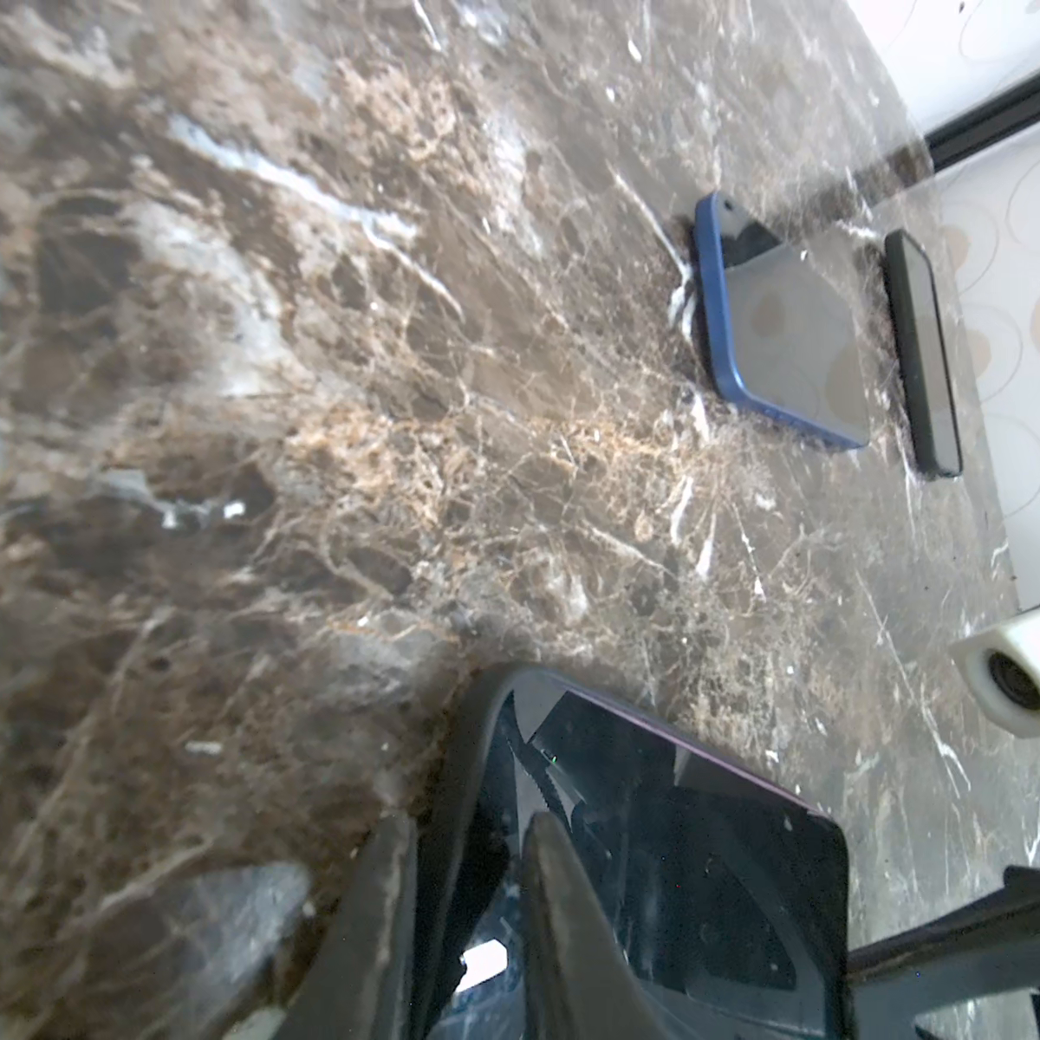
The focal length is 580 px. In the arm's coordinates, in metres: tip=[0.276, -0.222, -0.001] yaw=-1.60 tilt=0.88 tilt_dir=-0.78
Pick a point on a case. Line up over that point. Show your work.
Case: pixel (466, 729)
Where the gripper would land: (458, 856)
Gap right in the picture ~ 0.007 m
Gap up in the picture ~ 0.017 m
Picture right, in the arm's axes = (cos(yaw), sin(yaw)) = (cos(-1.60), sin(-1.60)) = (-0.029, -1.000)
Picture up, in the arm's axes = (-sin(yaw), cos(yaw)) = (1.000, -0.029)
Move = gap right * picture right + gap up * picture up = 0.007 * (-0.029, -1.000) + 0.017 * (1.000, -0.029) = (0.017, -0.007) m
New position = tip + move = (0.276, -0.222) + (0.017, -0.007) = (0.293, -0.229) m
Length of the move = sqrt(0.017**2 + (-0.007)**2) = 0.018 m
Lined up before moving (within 0.02 m)? 0.018 < 0.02, so yes
